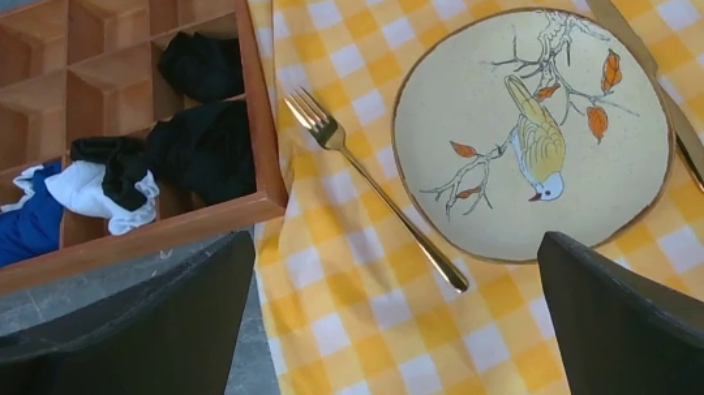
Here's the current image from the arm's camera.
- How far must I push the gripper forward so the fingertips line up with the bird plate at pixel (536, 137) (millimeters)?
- 187 millimeters
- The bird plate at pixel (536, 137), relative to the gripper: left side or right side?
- right
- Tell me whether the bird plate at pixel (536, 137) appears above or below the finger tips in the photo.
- above
